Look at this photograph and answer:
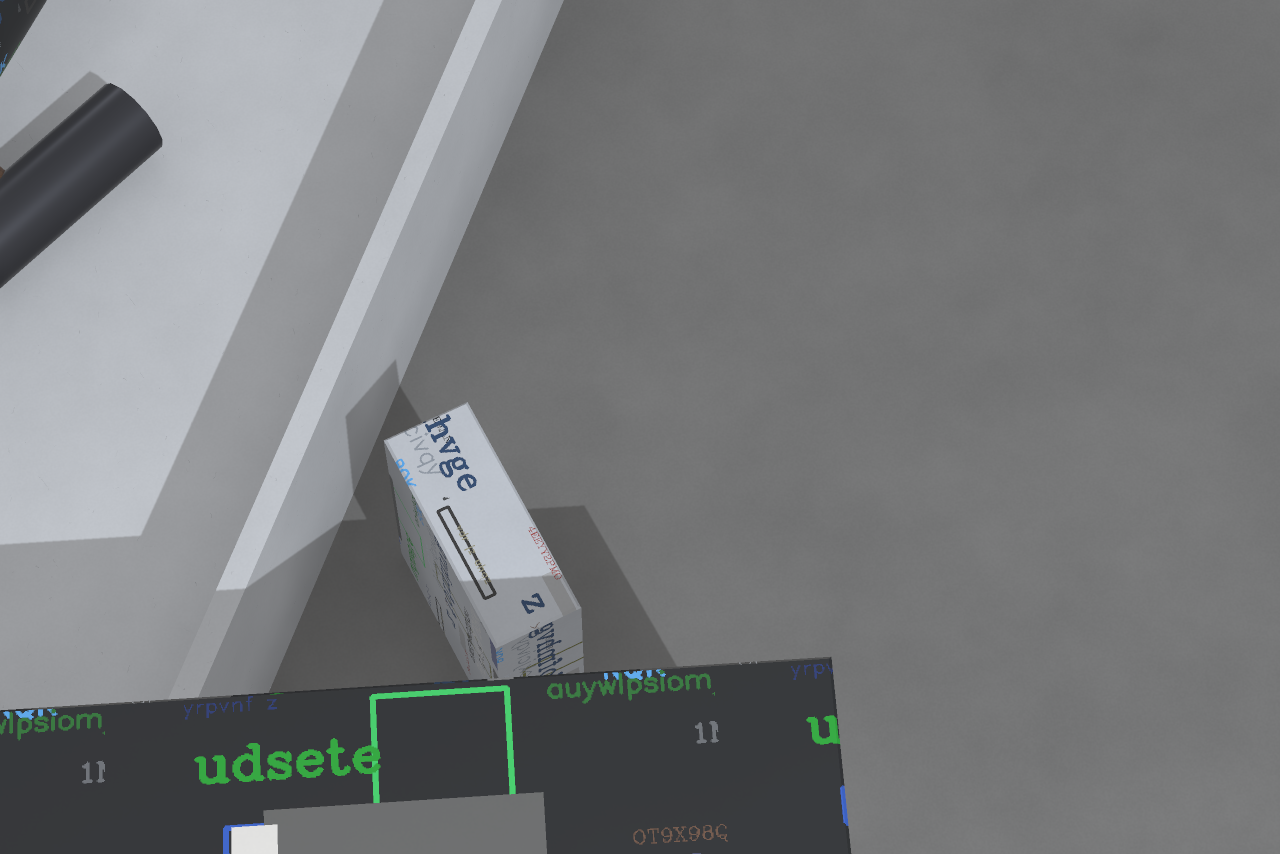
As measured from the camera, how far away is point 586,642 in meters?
1.039

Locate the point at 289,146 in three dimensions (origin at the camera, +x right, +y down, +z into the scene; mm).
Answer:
(-115, -92, 1113)

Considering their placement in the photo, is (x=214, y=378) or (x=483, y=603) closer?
(x=483, y=603)

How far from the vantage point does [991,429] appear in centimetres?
107.1

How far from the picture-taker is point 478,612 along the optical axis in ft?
3.134

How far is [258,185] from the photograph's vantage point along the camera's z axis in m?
1.106

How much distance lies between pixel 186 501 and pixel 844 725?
21.5cm

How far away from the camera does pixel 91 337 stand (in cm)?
108.2

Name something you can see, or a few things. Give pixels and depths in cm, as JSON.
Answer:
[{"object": "box", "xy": [480, 553], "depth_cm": 96.3}]

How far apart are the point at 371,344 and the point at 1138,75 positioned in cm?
28.2

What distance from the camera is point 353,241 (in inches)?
43.19

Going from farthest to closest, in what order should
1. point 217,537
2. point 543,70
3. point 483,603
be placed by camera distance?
point 543,70, point 217,537, point 483,603

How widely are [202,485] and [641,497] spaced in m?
0.137

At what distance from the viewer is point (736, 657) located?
103.7 centimetres

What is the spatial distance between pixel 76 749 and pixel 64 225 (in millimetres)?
292

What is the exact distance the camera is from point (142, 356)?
107.9 centimetres

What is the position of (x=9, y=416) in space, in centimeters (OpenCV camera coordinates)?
(-19.8, -0.3, 107.0)

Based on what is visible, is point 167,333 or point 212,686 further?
point 167,333
